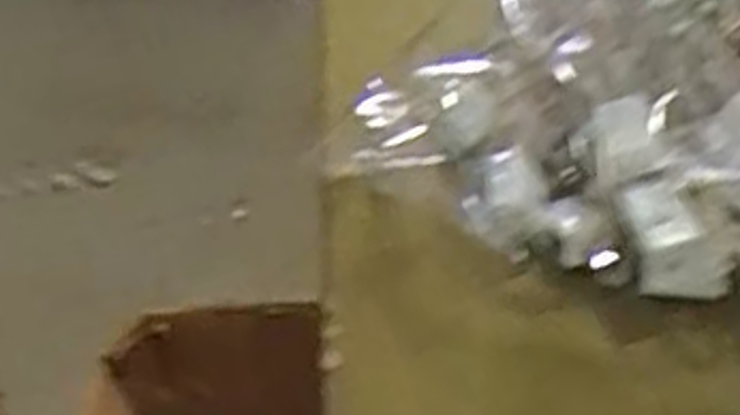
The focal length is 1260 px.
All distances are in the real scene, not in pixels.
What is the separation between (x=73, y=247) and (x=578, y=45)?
1.21 m

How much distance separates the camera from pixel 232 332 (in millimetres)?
985

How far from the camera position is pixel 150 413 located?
1017 millimetres

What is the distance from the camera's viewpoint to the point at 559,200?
17.87 inches

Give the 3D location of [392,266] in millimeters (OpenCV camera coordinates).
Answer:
(8, 21, 450)

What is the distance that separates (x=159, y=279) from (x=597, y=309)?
1186 mm

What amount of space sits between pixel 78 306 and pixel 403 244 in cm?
117.2

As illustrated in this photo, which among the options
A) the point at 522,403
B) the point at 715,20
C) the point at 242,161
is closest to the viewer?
the point at 522,403

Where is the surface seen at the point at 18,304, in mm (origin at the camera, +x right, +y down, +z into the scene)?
(-432, 118, 1560)

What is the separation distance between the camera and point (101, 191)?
159.0cm

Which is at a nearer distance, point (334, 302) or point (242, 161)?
point (334, 302)

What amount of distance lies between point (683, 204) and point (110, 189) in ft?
4.13

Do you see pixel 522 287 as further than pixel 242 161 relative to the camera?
No

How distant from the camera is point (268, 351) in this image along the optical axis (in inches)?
39.33

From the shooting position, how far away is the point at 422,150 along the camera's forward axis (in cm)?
50.5

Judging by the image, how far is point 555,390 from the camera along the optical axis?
16.08 inches

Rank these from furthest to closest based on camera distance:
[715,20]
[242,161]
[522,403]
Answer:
1. [242,161]
2. [715,20]
3. [522,403]

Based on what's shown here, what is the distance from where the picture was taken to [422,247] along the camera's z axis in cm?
45.9

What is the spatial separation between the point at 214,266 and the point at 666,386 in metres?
1.21

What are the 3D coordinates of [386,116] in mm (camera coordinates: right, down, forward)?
(6, -35, 485)

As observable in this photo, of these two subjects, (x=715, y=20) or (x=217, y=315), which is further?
(x=217, y=315)

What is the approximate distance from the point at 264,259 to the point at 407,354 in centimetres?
116.9

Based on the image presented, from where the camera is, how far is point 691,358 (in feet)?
1.36
